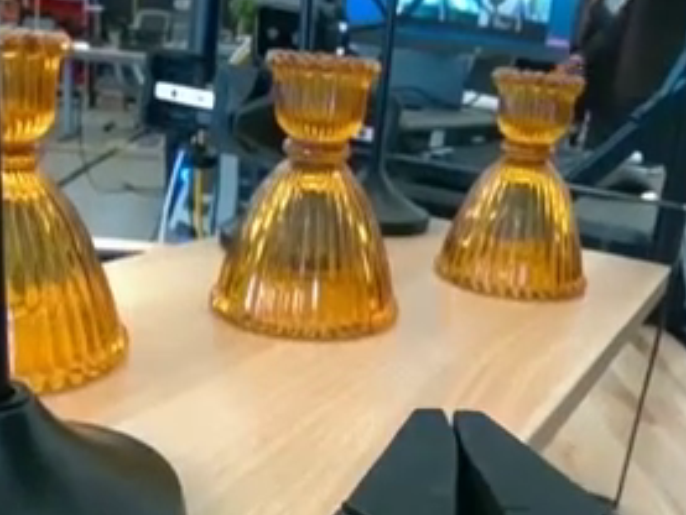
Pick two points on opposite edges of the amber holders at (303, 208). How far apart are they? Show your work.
Actual span ≈ 9.8 cm
Endpoints: (303, 50), (303, 337)
Span in pixels = 337 − 50 = 287 px
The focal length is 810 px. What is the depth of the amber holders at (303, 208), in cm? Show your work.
Distance from the camera = focal length × actual span / span in pixels = 810 × 9.8 / 287 = 27.7 cm
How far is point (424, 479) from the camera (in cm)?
8.3
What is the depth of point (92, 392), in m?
0.223
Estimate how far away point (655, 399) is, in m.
0.636
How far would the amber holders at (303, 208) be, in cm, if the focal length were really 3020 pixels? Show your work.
Distance from the camera = focal length × actual span / span in pixels = 3020 × 9.8 / 287 = 103.1 cm
